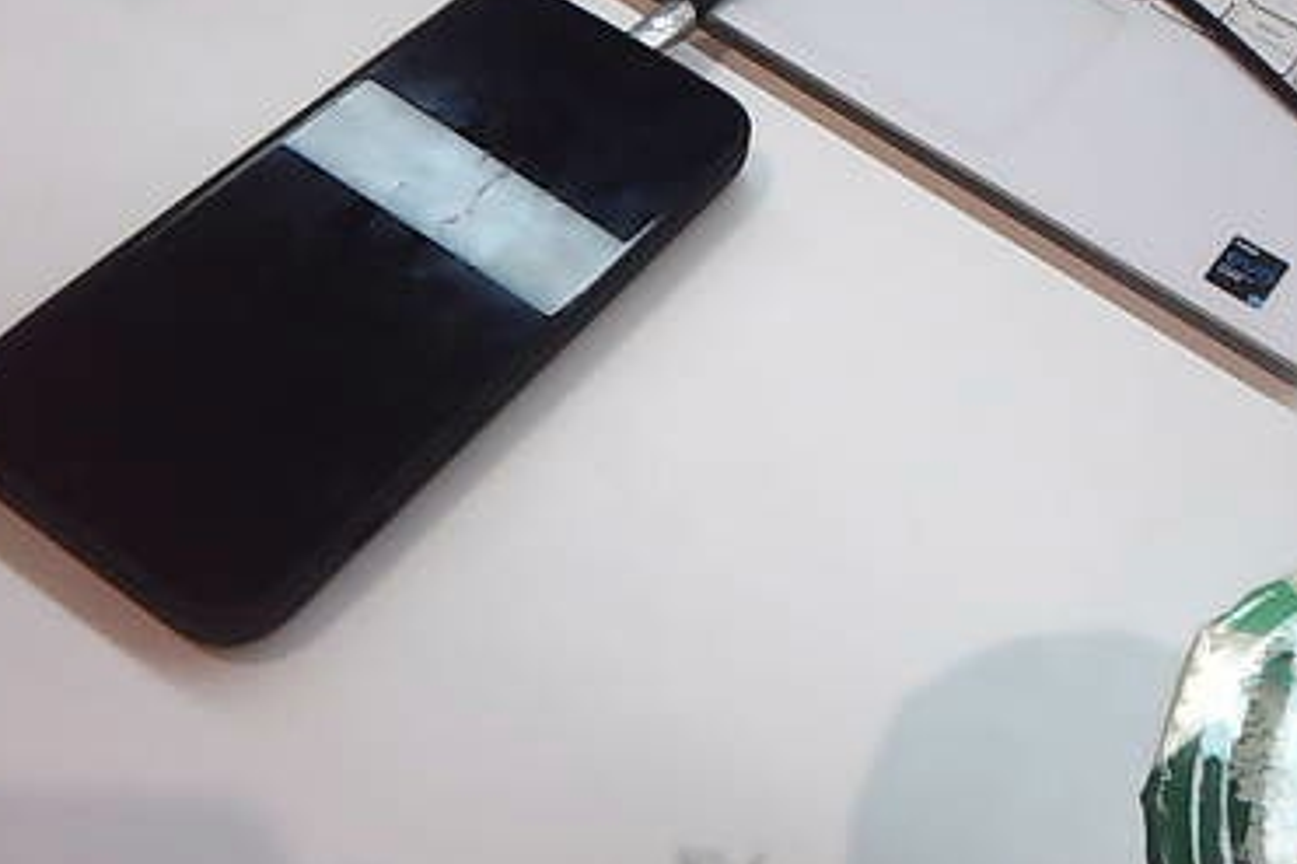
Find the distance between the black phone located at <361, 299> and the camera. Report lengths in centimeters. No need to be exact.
Approximately 32 centimeters.
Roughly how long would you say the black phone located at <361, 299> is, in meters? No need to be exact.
I'd put the black phone located at <361, 299> at 0.16 meters.
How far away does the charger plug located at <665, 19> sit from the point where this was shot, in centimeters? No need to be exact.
38 centimeters from the camera.
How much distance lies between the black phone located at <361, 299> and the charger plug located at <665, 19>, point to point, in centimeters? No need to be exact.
They're about 11 centimeters apart.
